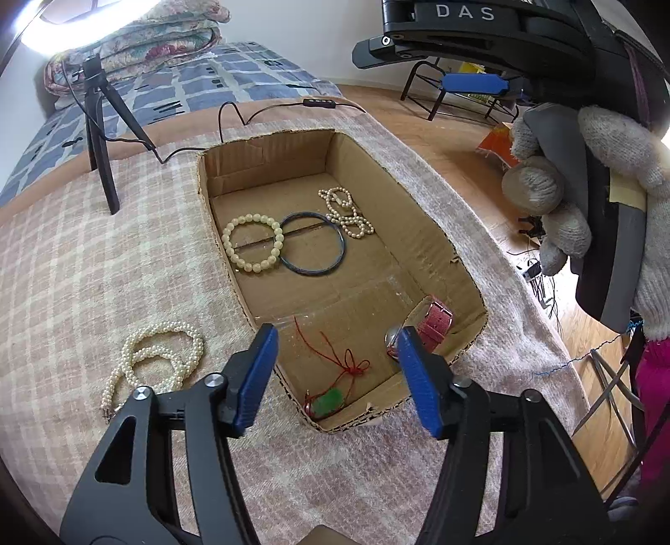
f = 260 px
Input: Guess how far pixel x=191, y=358 is from the lens. Measure in cm.
Output: 16.6 cm
Input: I need to know: is pixel x=309, y=449 nearer the camera than pixel x=198, y=209 is?
Output: Yes
Input: Hey, which is nearer the camera, pixel x=467, y=304 or pixel x=386, y=78?
Output: Pixel x=467, y=304
Input: please estimate depth for pixel x=347, y=128
Measure in cm.
Output: 41.6 cm
Input: Give me the depth of pixel x=383, y=464. Measure in cm.
Output: 15.6 cm
Input: How much is the distance from pixel x=383, y=464 to pixel x=309, y=449, in cm?
Output: 6.1 cm
Input: What's the straight distance from pixel x=347, y=128 over to pixel x=467, y=304, in cm?
Output: 36.2 cm
